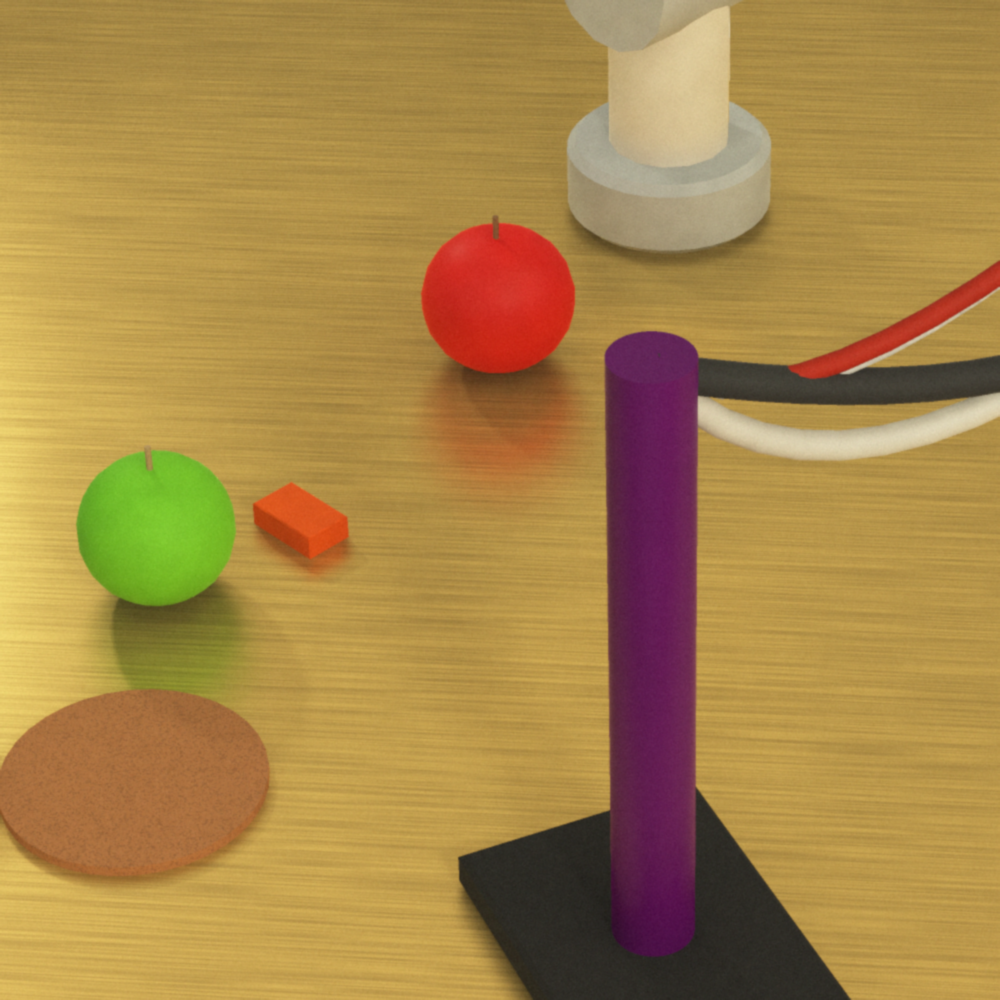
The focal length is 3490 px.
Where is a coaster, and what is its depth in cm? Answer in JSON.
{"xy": [133, 782], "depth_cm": 125.1}
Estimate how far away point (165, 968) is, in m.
1.179
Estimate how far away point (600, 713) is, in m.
1.281
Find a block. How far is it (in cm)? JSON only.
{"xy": [300, 520], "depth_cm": 136.4}
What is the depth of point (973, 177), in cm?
157.7
